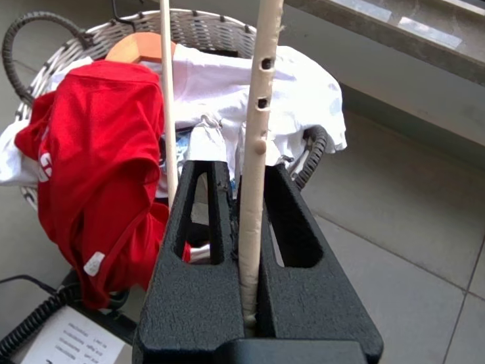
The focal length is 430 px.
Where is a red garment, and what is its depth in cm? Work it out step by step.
Location: (91, 135)
Endpoints: (73, 70), (142, 286)
Apparent size = sqrt((142 - 73)^2 + (286 - 70)^2) = 227 px
Real size: about 25.2 cm
Distance from the camera = focal length * real size / apparent size = 430 * 25.2 / 227 = 47.7 cm
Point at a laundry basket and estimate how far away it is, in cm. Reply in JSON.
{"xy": [207, 31], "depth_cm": 60.7}
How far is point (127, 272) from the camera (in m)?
0.465
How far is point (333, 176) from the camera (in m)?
0.841
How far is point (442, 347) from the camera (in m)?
0.722
